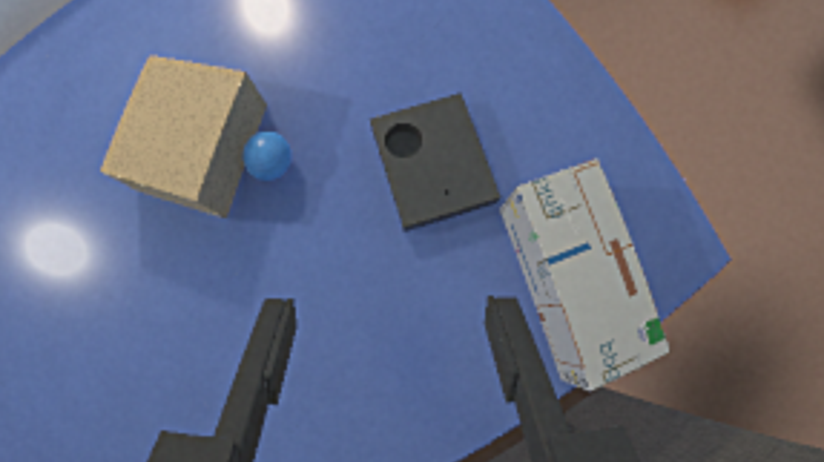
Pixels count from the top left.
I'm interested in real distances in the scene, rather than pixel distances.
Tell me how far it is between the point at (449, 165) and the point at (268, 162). 15.4 cm.
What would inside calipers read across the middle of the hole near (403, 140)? 3.3 cm.
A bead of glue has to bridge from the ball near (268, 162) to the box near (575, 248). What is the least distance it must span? 18.9 cm.
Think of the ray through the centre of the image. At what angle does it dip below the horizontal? 80 degrees.
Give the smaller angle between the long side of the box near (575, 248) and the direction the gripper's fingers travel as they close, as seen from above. 72 degrees.
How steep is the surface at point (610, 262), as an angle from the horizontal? 0 degrees.
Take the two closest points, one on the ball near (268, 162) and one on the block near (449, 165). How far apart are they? 7.5 cm.
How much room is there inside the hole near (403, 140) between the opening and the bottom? 2.0 cm.
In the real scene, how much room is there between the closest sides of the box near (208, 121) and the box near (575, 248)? 23.8 cm.
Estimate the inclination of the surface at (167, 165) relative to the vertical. 90 degrees.
